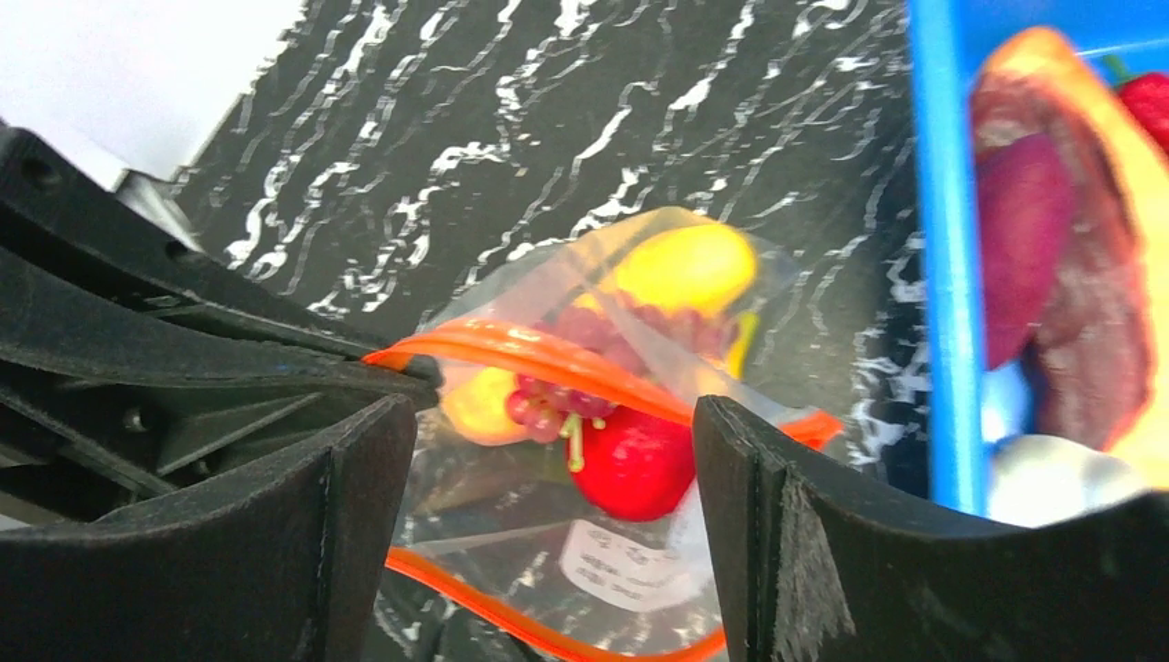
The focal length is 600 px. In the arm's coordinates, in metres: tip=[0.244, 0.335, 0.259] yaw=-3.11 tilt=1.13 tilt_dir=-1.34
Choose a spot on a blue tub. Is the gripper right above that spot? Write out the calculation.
Blue tub: at (939, 37)
Where the gripper would land: (676, 433)
Gap right in the image: about 0.123 m
Gap up in the image: about 0.154 m
Image right, in the arm's axes = (cos(yaw), sin(yaw)) = (cos(-3.11), sin(-3.11)) = (-1.000, -0.032)
Image up, in the arm's axes = (-sin(yaw), cos(yaw)) = (0.032, -1.000)
Move = gap right * image right + gap up * image up = 0.123 * (-1.000, -0.032) + 0.154 * (0.032, -1.000) = (-0.118, -0.158) m
Goal = tip + move = (0.244, 0.335) + (-0.118, -0.158) = (0.126, 0.177) m
Distance to move = sqrt((-0.118)^2 + (-0.158)^2) = 0.197 m
Lined up (within 0.02 m)? 0.197 >= 0.02, so no
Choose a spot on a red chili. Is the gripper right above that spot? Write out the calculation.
Red chili: at (1142, 93)
Where the gripper would land: (676, 433)
Gap right in the image: about 0.228 m
Gap up in the image: about 0.164 m
Image right, in the arm's axes = (cos(yaw), sin(yaw)) = (cos(-3.11), sin(-3.11)) = (-1.000, -0.032)
Image up, in the arm's axes = (-sin(yaw), cos(yaw)) = (0.032, -1.000)
Move = gap right * image right + gap up * image up = 0.228 * (-1.000, -0.032) + 0.164 * (0.032, -1.000) = (-0.223, -0.171) m
Goal = tip + move = (0.244, 0.335) + (-0.223, -0.171) = (0.021, 0.164) m
Distance to move = sqrt((-0.223)^2 + (-0.171)^2) = 0.281 m
Lined up (within 0.02 m)? 0.281 >= 0.02, so no
